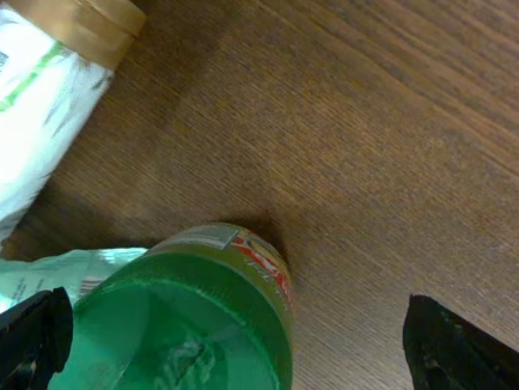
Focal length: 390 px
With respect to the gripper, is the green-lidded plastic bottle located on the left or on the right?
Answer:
From what I can see, left.
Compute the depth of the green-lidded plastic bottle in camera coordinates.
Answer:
I'd say 0.091m.
